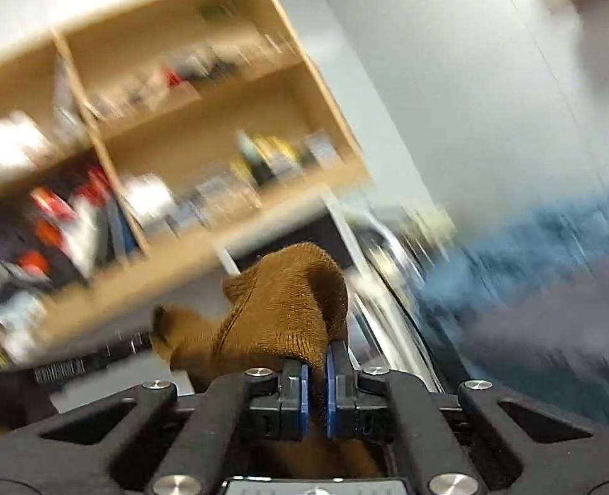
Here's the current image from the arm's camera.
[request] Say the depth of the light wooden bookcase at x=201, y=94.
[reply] 1.318 meters
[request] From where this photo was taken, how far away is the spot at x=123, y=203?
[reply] 1.215 meters
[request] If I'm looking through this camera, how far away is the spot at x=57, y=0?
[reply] 1.503 meters
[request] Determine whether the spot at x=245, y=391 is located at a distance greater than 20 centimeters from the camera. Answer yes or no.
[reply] no
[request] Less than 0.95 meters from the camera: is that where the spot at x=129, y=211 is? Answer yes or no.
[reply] no
